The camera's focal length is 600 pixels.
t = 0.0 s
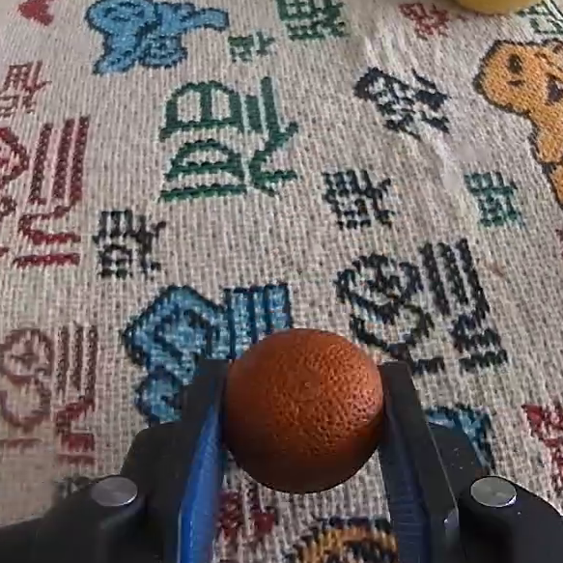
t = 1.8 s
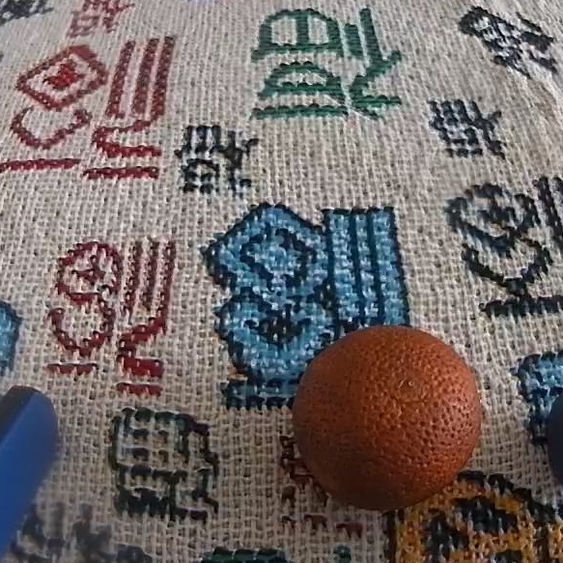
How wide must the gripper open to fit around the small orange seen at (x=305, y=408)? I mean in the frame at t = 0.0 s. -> 2.8 cm
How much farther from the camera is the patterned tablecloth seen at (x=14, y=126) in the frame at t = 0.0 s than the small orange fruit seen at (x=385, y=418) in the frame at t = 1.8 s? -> 10.8 cm
